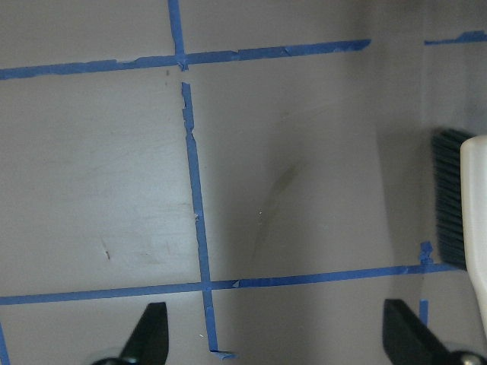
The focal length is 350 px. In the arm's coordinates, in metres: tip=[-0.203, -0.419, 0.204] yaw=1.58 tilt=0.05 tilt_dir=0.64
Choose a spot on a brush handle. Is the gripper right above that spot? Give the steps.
Brush handle: pixel (474, 147)
Spot straight below the gripper: (253, 207)
Gap right in the image: about 0.197 m
Gap up in the image: about 0.061 m
Image right, in the arm's axes = (cos(yaw), sin(yaw)) = (cos(1.58), sin(1.58)) = (-0.009, 1.000)
Image up, in the arm's axes = (-sin(yaw), cos(yaw)) = (-1.000, -0.009)
Move = gap right * image right + gap up * image up = 0.197 * (-0.009, 1.000) + 0.061 * (-1.000, -0.009) = (-0.063, 0.196) m
Goal = tip + move = (-0.203, -0.419) + (-0.063, 0.196) = (-0.266, -0.223) m
Length of the move = sqrt((-0.063)^2 + 0.196^2) = 0.206 m
Lined up (within 0.02 m)? 0.206 >= 0.02, so no
